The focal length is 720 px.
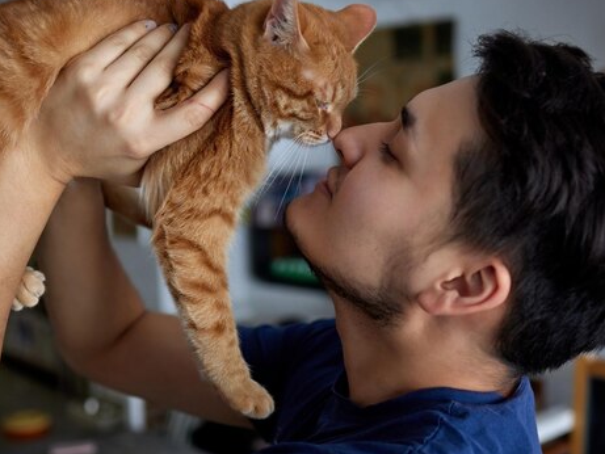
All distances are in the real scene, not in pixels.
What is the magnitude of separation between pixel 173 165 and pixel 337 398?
425mm

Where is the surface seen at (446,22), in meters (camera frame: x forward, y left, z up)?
(3.86, -0.77, 1.09)

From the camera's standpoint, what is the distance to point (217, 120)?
1.13 meters

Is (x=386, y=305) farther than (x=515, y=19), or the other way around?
(x=515, y=19)

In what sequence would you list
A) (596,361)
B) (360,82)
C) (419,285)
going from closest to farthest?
(419,285) < (360,82) < (596,361)

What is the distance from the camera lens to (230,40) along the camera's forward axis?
116 centimetres

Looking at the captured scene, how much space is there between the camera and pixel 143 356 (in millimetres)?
1194

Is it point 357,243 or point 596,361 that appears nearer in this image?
point 357,243

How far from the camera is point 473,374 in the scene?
92cm

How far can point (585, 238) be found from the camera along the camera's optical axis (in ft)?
2.66

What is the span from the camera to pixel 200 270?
3.61 ft

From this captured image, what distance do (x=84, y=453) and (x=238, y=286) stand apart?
8.53 ft

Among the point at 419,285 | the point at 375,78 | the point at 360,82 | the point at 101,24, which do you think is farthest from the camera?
the point at 375,78

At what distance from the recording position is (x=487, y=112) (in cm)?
86

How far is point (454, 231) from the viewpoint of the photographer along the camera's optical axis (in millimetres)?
866

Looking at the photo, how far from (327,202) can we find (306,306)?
3772 millimetres

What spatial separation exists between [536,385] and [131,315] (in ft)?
8.66

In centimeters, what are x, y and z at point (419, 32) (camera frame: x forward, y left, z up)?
(397, -64, 107)

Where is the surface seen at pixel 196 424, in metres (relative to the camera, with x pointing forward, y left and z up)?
(3.66, 0.53, -0.99)

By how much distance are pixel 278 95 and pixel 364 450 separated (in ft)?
2.17

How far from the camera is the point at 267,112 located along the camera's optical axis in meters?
1.21

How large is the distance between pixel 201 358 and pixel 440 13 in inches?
129

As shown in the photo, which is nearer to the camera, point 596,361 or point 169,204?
point 169,204
